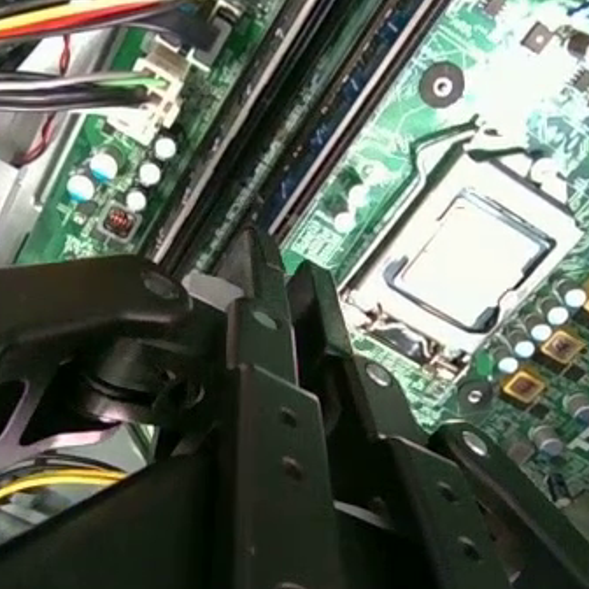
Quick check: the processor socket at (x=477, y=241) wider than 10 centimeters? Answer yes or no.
no
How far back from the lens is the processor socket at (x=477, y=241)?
20.5 centimeters
